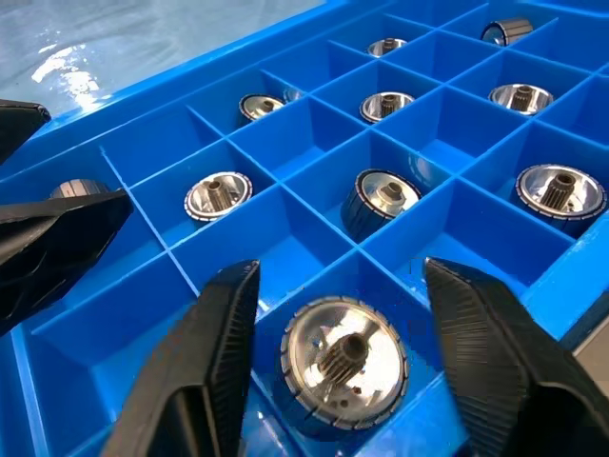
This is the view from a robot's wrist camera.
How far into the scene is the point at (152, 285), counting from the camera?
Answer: 15.5 centimetres.
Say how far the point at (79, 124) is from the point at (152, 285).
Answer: 9.7 centimetres.
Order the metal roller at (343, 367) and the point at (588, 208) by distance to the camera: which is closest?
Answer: The metal roller at (343, 367).
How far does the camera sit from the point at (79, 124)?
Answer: 18.8 centimetres.
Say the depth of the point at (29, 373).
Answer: 11.4 centimetres.
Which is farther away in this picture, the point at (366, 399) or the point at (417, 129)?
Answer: The point at (417, 129).
